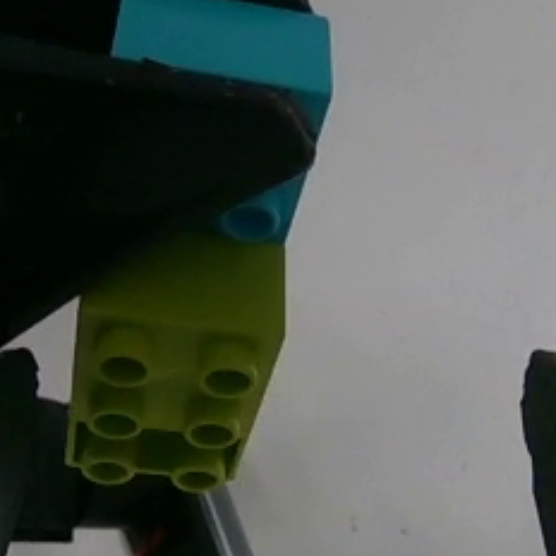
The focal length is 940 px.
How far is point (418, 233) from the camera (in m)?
0.520
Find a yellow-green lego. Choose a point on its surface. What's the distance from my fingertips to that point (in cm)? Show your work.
Where the fingertips would meet: pixel (277, 369), depth ≈ 14.9 cm
Yellow-green lego: pixel (183, 329), depth ≈ 14.1 cm
Forward = object depth - fingertip depth = 14.1 - 14.9 = -0.8 cm
Right of the fingertips ≈ -1.4 cm
Down from the fingertips ≈ -0.7 cm
Distance = √(forward² + right² + down²) = √((-0.8)² + (-1.4)² + (-0.7)²) = 1.8 cm
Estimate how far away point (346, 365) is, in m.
0.543
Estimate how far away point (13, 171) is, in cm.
12.6
